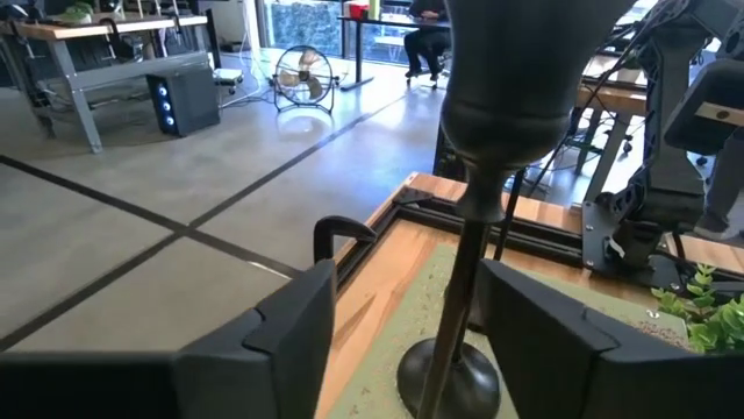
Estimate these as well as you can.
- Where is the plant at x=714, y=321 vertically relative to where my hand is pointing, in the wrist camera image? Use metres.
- That's 0.133m down, gripper frame.
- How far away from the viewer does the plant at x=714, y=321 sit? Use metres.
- It's roughly 0.307m from the lens.
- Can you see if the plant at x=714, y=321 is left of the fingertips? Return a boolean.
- false
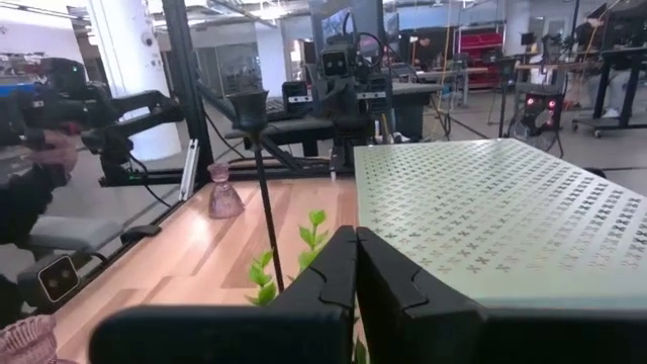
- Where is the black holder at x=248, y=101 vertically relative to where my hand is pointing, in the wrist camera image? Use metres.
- That's 0.029m up, gripper frame.
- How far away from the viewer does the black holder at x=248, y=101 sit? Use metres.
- It's roughly 0.240m from the lens.
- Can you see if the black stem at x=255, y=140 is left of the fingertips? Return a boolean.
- true
